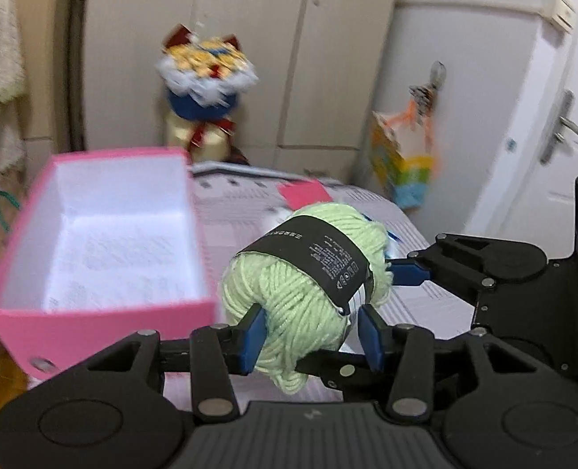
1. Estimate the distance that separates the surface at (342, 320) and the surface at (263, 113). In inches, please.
The direct distance between the surface at (342, 320) and the surface at (263, 113) works out to 42.1 inches.
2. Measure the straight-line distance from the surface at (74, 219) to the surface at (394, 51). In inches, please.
The direct distance between the surface at (74, 219) and the surface at (394, 51) works out to 46.5 inches.
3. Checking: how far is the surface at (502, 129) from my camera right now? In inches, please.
The camera is separated from the surface at (502, 129) by 25.7 inches.
